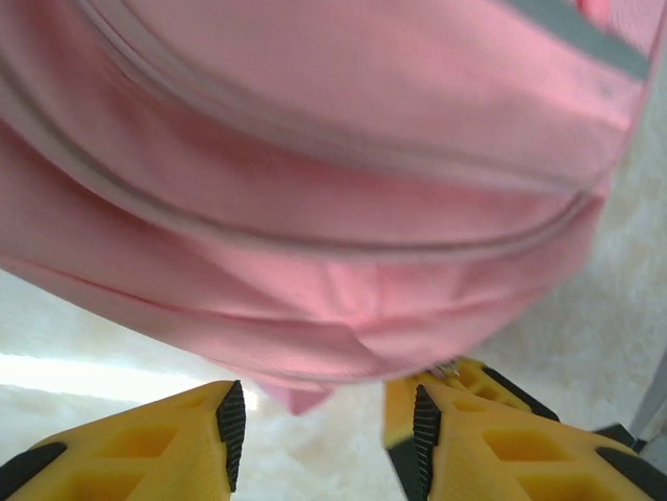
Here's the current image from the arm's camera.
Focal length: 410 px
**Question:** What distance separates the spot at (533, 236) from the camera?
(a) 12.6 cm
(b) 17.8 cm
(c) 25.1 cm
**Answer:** (b) 17.8 cm

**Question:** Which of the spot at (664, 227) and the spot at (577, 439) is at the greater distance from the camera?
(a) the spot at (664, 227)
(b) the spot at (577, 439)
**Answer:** (a) the spot at (664, 227)

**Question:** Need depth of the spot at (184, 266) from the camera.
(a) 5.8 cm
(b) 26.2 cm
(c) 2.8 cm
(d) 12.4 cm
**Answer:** (d) 12.4 cm

